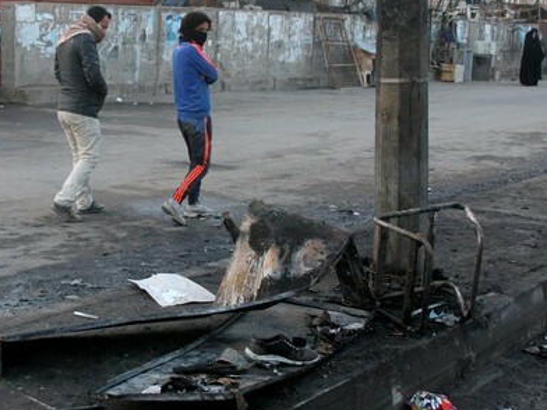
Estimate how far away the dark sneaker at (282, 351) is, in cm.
428.5
